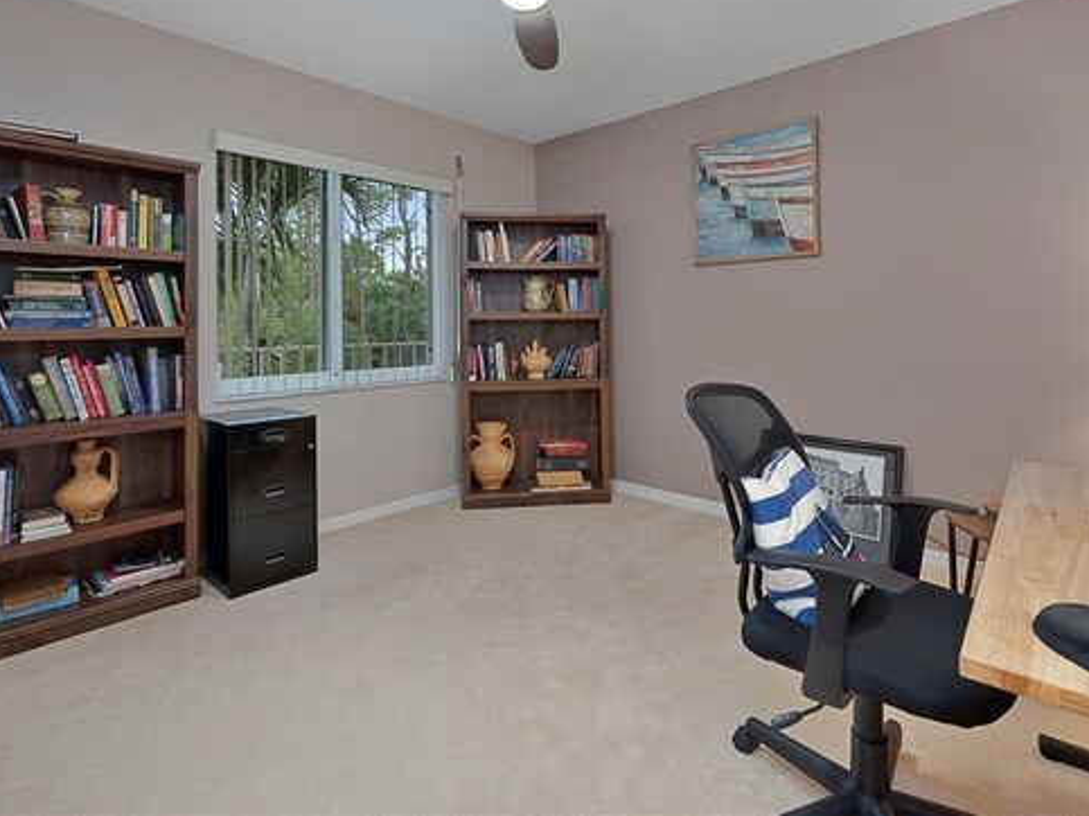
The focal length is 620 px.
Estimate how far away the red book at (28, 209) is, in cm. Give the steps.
Edges: (27, 184), (32, 240)
Actual size: about 20.9 cm
Size in the image = sqrt((32 - 27)^2 + (240 - 184)^2) = 56 px
Distance = focal length * actual size / size in the image = 620 * 20.9 / 56 = 231.4 cm
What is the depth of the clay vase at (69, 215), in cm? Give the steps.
Edges: (66, 186), (66, 244)
Actual size: about 22.0 cm
Size in the image = 244 - 186 = 58 px
Distance = focal length * actual size / size in the image = 620 * 22.0 / 58 = 235.2 cm
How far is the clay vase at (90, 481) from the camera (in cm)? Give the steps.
Edges: (107, 446), (73, 524)
Actual size: about 33.0 cm
Size in the image = sqrt((107 - 73)^2 + (524 - 446)^2) = 85 px
Distance = focal length * actual size / size in the image = 620 * 33.0 / 85 = 240.7 cm
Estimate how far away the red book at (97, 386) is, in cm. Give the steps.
Edges: (88, 359), (99, 418)
Actual size: about 23.6 cm
Size in the image = sqrt((99 - 88)^2 + (418 - 359)^2) = 60 px
Distance = focal length * actual size / size in the image = 620 * 23.6 / 60 = 243.9 cm
